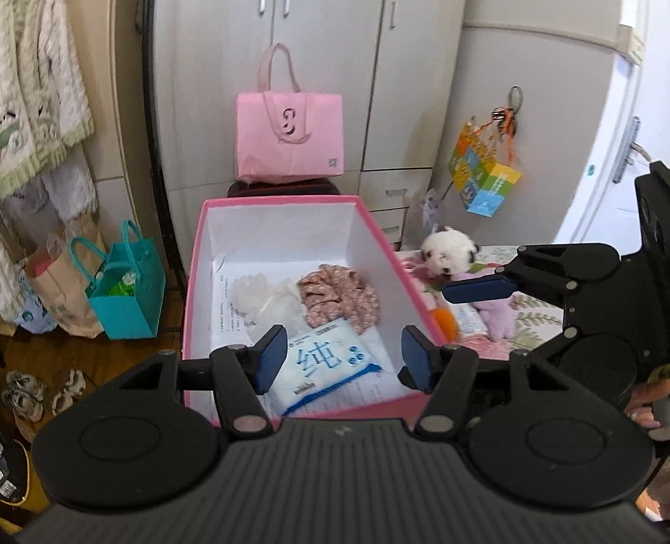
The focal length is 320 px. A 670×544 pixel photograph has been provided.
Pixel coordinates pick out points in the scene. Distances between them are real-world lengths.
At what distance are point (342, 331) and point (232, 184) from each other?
77.3 centimetres

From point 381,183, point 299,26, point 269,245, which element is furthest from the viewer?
point 381,183

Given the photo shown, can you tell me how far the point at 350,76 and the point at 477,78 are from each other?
0.472 meters

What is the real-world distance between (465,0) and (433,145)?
0.656 metres

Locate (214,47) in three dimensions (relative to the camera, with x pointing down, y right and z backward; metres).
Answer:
(-0.626, -0.345, -0.682)

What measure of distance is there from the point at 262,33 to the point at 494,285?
0.910 m

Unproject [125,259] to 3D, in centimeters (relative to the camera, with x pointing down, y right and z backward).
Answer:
(-3.2, -69.2, -88.8)

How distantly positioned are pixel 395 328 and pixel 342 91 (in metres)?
0.865

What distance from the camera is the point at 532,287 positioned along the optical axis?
0.176m

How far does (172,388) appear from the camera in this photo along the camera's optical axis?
0.070 meters

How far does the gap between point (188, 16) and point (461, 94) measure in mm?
986

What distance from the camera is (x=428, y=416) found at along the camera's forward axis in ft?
0.212

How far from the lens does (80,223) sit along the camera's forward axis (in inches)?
31.49

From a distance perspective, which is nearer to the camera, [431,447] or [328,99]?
[431,447]

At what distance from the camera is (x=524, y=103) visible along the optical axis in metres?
0.742

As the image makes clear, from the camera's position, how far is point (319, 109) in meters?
0.840

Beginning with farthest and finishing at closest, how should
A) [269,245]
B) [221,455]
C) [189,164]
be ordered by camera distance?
[189,164]
[269,245]
[221,455]

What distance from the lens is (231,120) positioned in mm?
850

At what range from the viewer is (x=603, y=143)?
0.548m

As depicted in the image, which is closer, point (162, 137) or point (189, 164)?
point (162, 137)

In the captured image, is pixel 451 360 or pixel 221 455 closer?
pixel 221 455

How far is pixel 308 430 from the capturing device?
0.057 metres

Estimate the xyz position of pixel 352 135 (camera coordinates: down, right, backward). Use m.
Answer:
(-0.471, 0.058, -1.028)
